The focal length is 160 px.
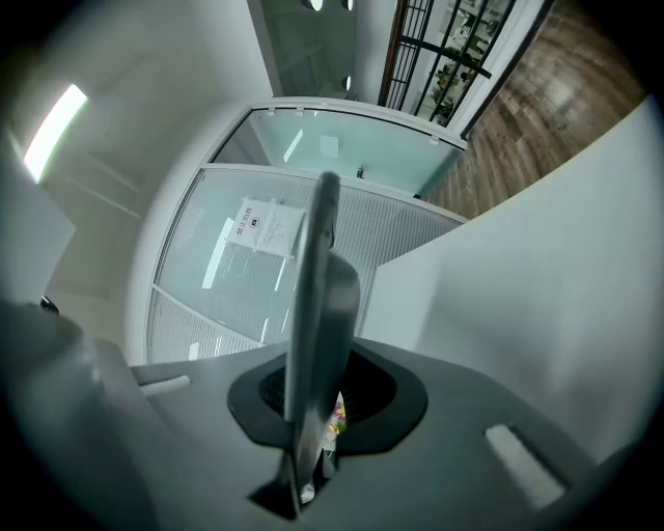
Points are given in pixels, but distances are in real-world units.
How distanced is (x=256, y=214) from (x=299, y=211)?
0.905 ft

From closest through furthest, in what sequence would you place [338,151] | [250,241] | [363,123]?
[250,241]
[363,123]
[338,151]

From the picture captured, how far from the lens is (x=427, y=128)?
1.063m

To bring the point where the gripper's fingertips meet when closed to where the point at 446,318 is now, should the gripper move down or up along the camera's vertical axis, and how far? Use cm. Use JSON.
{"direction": "down", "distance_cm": 4.6}

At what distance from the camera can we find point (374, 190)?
93.3 cm

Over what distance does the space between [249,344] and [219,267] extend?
1.680 ft

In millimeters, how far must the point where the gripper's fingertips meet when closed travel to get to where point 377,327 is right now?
535

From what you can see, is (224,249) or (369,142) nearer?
(224,249)

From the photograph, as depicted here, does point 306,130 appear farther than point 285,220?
Yes

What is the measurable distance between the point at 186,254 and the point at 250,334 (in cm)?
75.1

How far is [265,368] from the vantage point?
0.061 metres

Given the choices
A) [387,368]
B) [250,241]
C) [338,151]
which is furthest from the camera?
[338,151]

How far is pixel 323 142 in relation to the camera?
59.10 inches

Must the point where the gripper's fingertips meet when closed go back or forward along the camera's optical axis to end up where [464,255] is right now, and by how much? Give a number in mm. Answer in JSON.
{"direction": "forward", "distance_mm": 113}

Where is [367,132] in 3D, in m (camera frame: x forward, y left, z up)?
(1.271, -0.346, 1.277)

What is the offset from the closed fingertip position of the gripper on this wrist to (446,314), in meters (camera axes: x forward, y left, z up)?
(0.123, -0.205, -0.040)

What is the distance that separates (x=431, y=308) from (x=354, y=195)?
0.841 metres

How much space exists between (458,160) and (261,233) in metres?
2.026

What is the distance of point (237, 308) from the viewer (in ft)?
2.697

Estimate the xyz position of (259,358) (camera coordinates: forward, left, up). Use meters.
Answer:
(0.068, 0.037, -0.050)

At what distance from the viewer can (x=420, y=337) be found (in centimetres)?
28.3

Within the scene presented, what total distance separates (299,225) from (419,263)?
70.2 centimetres

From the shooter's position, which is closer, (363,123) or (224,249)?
(224,249)

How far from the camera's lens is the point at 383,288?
634 mm

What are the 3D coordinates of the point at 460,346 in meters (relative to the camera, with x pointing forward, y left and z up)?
(0.175, -0.187, -0.126)

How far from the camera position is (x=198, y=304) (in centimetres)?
82.2

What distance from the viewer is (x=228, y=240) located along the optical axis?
0.885 m
